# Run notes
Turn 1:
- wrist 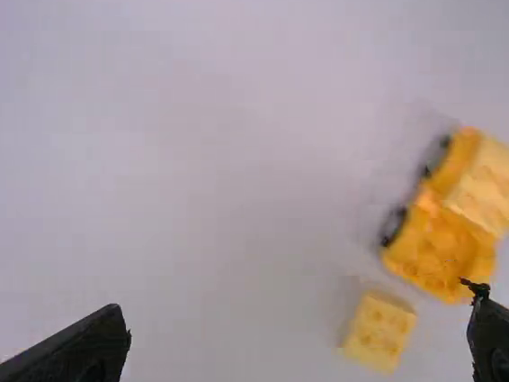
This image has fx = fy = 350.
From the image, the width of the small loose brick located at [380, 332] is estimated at three centimetres.
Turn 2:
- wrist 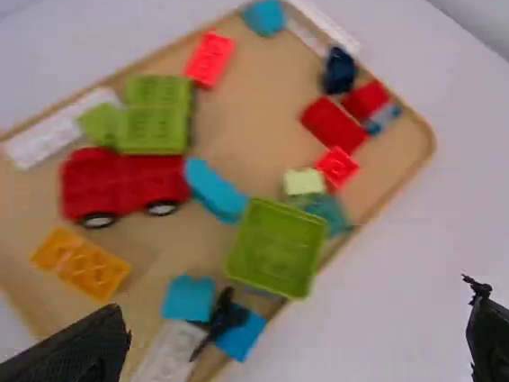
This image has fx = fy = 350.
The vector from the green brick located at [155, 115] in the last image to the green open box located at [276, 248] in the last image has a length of fifteen centimetres.
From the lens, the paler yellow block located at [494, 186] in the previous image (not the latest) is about eighteen centimetres away.
